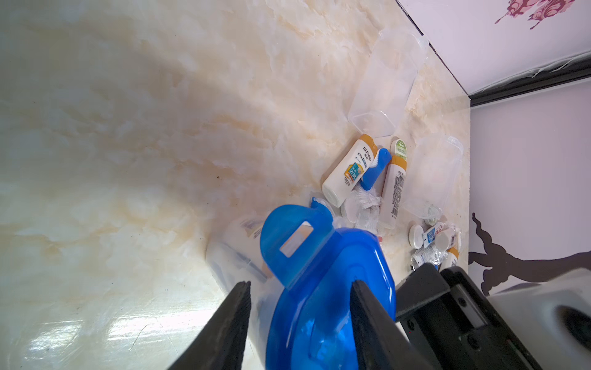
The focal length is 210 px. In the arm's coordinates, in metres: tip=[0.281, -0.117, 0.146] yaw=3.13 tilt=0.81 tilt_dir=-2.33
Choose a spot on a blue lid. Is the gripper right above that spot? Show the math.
Blue lid: at (372, 174)
Where the gripper would land: (298, 294)
Error right in the picture ~ 0.237 m
Error up in the picture ~ 0.078 m
Picture right, in the arm's axes = (cos(yaw), sin(yaw)) = (cos(3.13), sin(3.13)) = (-1.000, 0.012)
Picture up, in the arm's axes = (-sin(yaw), cos(yaw)) = (-0.012, -1.000)
Move = error right * picture right + error up * picture up = 0.237 * (-1.000, 0.012) + 0.078 * (-0.012, -1.000) = (-0.238, -0.075) m
Goal = tip + move = (0.281, -0.117) + (-0.238, -0.075) = (0.043, -0.192) m
Length of the move = sqrt((-0.238)**2 + (-0.075)**2) = 0.250 m
Lined up (within 0.02 m)? 0.250 >= 0.02, so no
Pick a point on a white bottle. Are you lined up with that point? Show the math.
White bottle: at (345, 176)
Where the gripper would land: (298, 294)
Error right in the picture ~ 0.160 m
Error up in the picture ~ 0.069 m
Picture right, in the arm's axes = (cos(yaw), sin(yaw)) = (cos(3.13), sin(3.13)) = (-1.000, 0.012)
Picture up, in the arm's axes = (-sin(yaw), cos(yaw)) = (-0.012, -1.000)
Move = error right * picture right + error up * picture up = 0.160 * (-1.000, 0.012) + 0.069 * (-0.012, -1.000) = (-0.161, -0.067) m
Goal = tip + move = (0.281, -0.117) + (-0.161, -0.067) = (0.120, -0.184) m
Length of the move = sqrt((-0.161)**2 + (-0.067)**2) = 0.174 m
Lined up (within 0.02 m)? 0.174 >= 0.02, so no
